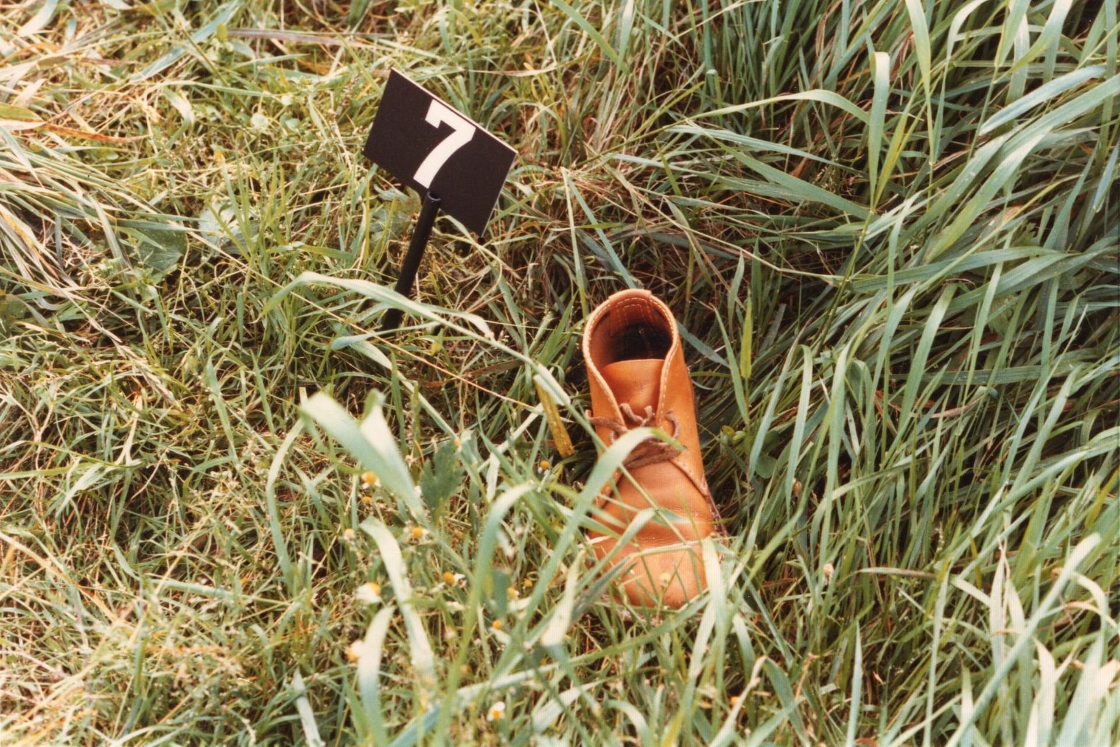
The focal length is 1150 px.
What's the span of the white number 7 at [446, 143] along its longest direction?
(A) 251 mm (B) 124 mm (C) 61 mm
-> (C) 61 mm
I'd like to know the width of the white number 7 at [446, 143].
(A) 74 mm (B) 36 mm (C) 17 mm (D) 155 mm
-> (B) 36 mm
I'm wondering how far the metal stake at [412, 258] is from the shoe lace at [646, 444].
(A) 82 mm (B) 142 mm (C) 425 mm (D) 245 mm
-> (D) 245 mm
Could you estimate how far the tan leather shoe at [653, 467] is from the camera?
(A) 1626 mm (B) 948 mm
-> (B) 948 mm
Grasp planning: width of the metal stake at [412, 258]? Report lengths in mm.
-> 12 mm
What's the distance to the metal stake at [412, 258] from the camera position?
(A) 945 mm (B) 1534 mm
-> (A) 945 mm
